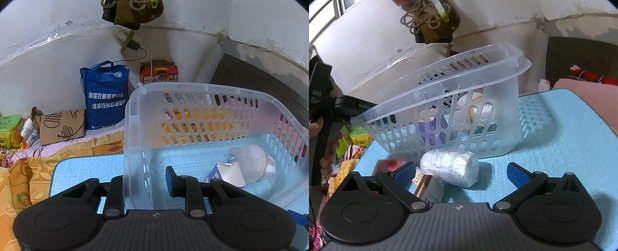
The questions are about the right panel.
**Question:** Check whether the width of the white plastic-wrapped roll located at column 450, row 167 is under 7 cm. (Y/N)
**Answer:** Y

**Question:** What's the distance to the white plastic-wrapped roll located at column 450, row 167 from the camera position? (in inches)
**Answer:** 6.1

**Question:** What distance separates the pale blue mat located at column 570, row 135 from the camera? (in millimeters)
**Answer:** 169

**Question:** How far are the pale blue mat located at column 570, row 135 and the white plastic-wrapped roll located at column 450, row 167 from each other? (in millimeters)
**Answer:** 177

